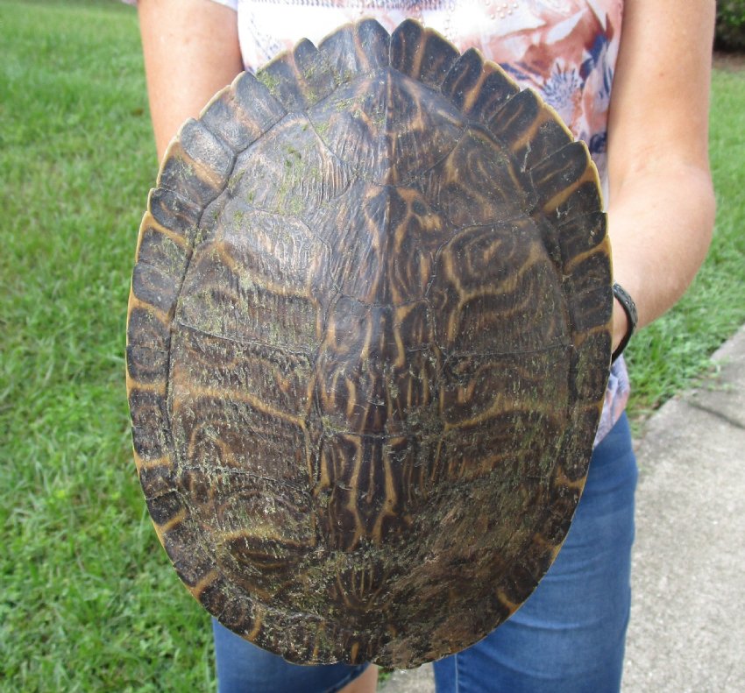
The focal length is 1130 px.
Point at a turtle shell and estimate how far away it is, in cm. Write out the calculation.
Location: (368, 349)
Opposite edges: (342, 660), (403, 24)
Size in pixels = sqrt((403 - 342)**2 + (660 - 24)**2) = 639 px
Actual size ~ 33.4 cm
Distance = focal length * actual size / size in pixels = 1130 * 33.4 / 639 = 59.1 cm
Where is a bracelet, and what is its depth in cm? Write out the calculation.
Location: (629, 317)
Opposite edges: (612, 363), (625, 289)
Size in pixels = sqrt((625 - 612)**2 + (363 - 289)**2) = 75 px
Actual size ~ 4.4 cm
Distance = focal length * actual size / size in pixels = 1130 * 4.4 / 75 = 66.3 cm
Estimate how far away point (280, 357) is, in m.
0.579
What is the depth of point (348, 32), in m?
0.572
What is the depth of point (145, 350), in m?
0.631
